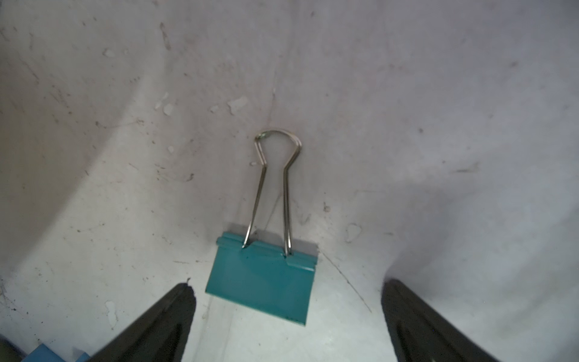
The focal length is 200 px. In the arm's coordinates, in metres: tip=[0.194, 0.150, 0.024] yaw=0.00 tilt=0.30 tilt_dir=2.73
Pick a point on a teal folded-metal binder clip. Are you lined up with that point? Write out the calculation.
Teal folded-metal binder clip: pixel (263, 279)
Where the gripper would land: (286, 292)
Offset right in the image ≈ -0.013 m
Offset up in the image ≈ 0.003 m
Image right, in the arm's axes = (cos(yaw), sin(yaw)) = (cos(0.00), sin(0.00)) = (1.000, 0.000)
Image up, in the arm's axes = (-sin(yaw), cos(yaw)) = (0.000, 1.000)
Move = offset right × image right + offset up × image up = -0.013 × (1.000, 0.000) + 0.003 × (0.000, 1.000) = (-0.013, 0.003) m
New position = tip + move = (0.194, 0.150) + (-0.013, 0.003) = (0.181, 0.153) m
Distance to move = √((-0.013)² + 0.003²) = 0.013 m
Lined up (within 0.02 m)? 0.013 < 0.02, so yes
